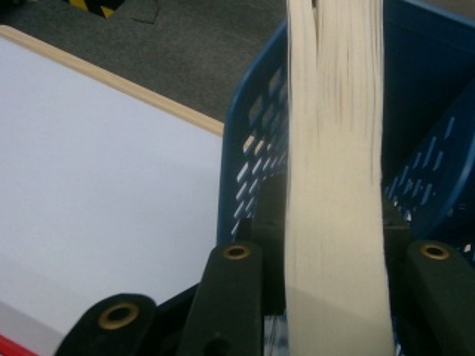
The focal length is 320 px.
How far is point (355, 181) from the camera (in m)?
0.076
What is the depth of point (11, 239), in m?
0.350
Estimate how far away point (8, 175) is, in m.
0.376
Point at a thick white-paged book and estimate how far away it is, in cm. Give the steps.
Position in the image: (336, 272)
Opposite edges: (288, 179), (380, 176)
Size in the image = sqrt((380 - 288)**2 + (179 - 176)**2) = 92 px
Physical size ~ 2.2 cm
Distance = focal length * physical size / size in the image = 320 * 2.2 / 92 = 7.7 cm
